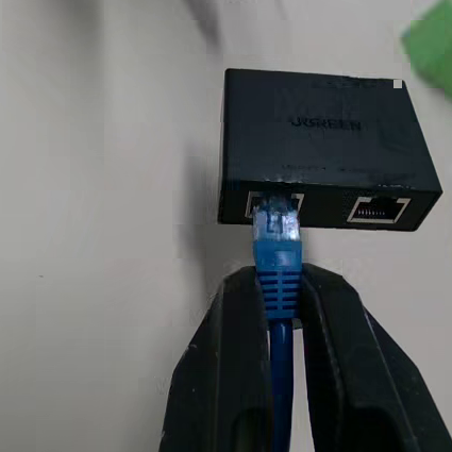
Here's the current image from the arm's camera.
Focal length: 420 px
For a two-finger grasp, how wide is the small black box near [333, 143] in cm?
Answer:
around 5.4 cm
